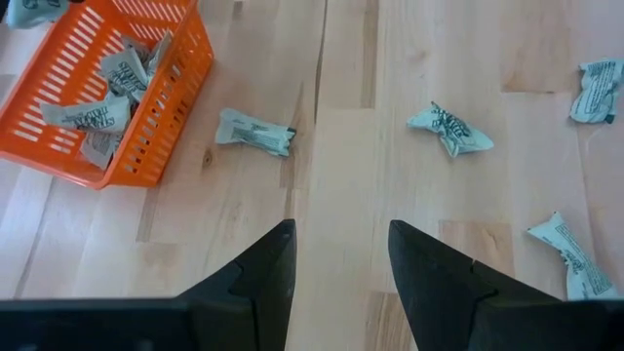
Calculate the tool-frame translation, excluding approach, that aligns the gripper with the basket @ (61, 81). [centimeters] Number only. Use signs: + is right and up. -21.2, 4.3
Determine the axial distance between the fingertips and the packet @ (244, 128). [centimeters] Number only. 14.1
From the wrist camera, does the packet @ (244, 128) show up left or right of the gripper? left
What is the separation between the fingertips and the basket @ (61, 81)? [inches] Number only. 10.6
